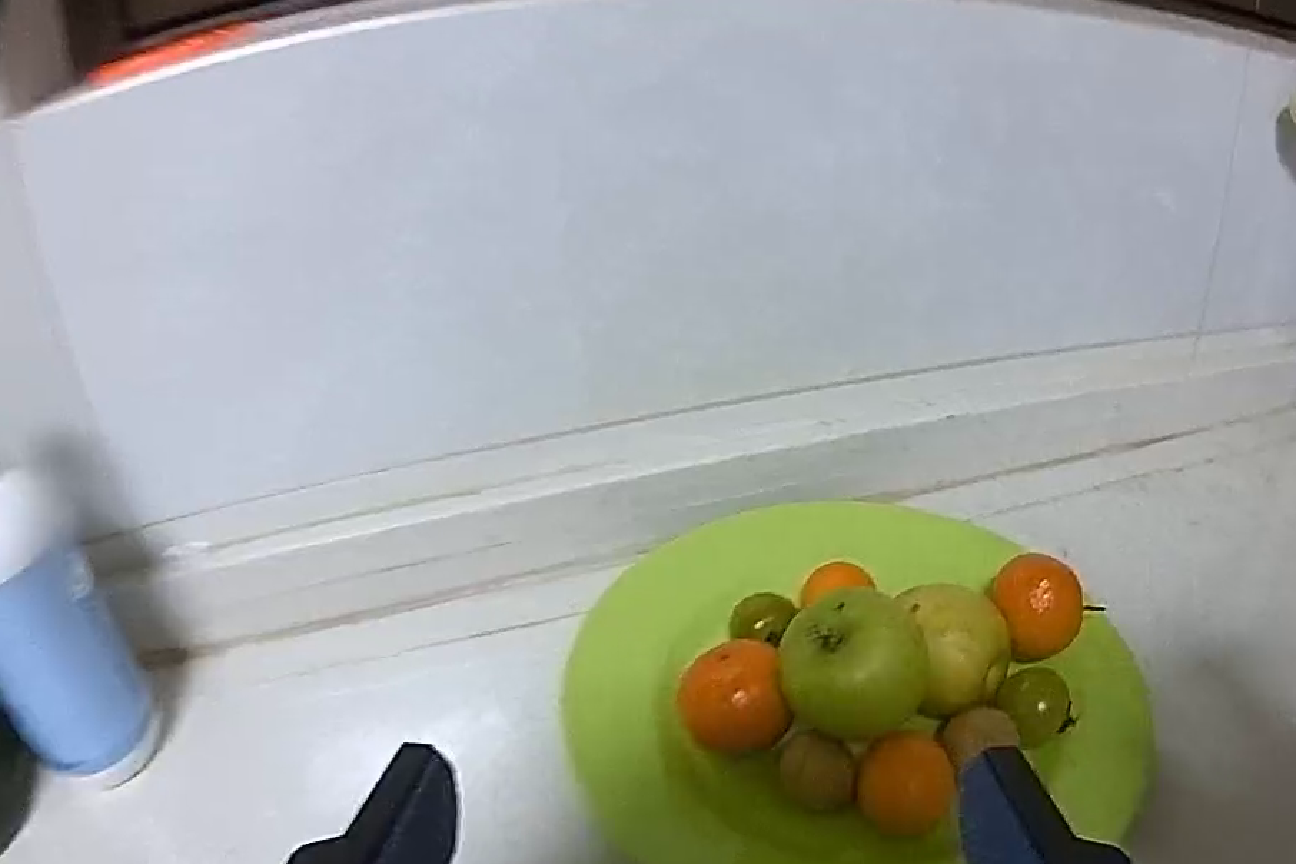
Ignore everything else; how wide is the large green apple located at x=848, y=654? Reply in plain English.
The large green apple located at x=848, y=654 measures 4.8 centimetres across.
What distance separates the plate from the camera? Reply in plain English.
Judging by eye, the plate is 28.0 centimetres from the camera.
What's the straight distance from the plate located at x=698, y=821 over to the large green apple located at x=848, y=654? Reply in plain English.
The distance from the plate located at x=698, y=821 to the large green apple located at x=848, y=654 is 7.5 centimetres.
